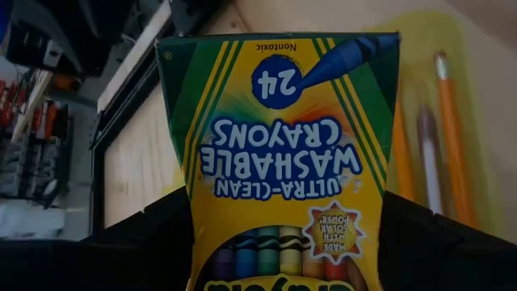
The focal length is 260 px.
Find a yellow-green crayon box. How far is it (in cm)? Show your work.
Pixel: (280, 98)
Opposite edges: (181, 162), (387, 162)
Size in pixels = 387 − 181 = 206 px
Actual size ≈ 6.9 cm
Distance = focal length × actual size ÷ size in pixels = 260 × 6.9 ÷ 206 = 8.7 cm
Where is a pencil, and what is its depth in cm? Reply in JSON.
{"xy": [460, 187], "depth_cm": 14.4}
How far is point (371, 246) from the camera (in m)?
0.090
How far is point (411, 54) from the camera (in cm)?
18.3
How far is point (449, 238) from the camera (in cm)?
6.1
